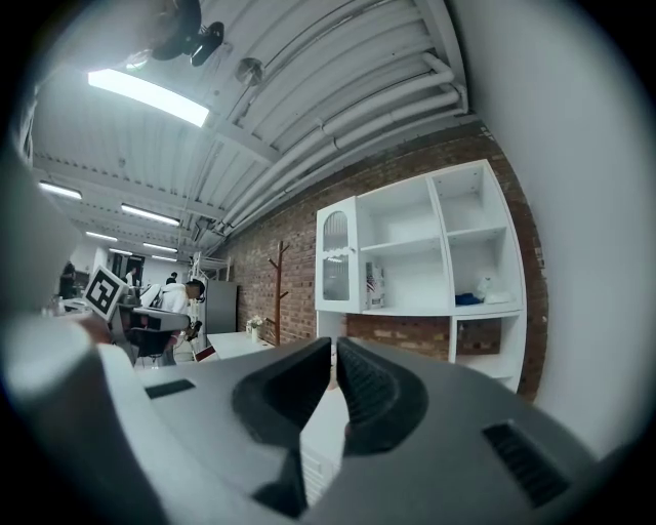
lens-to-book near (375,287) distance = 81.8 cm
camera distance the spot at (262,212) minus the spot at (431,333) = 152.0 cm
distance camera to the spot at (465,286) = 62.5 cm
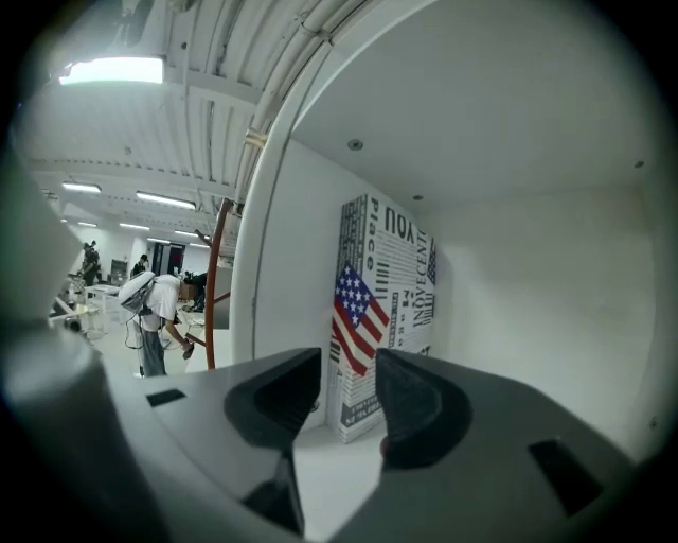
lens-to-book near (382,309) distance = 14.7 cm
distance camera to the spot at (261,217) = 10.9 cm
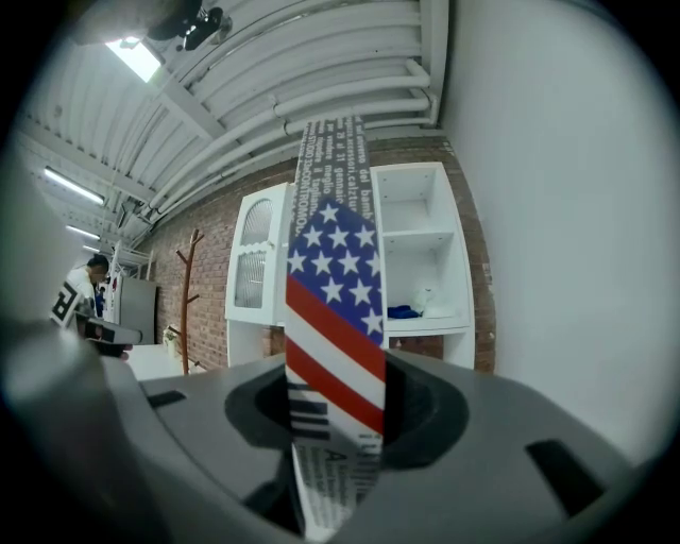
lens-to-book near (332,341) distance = 6.4 cm
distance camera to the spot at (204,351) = 104.0 cm
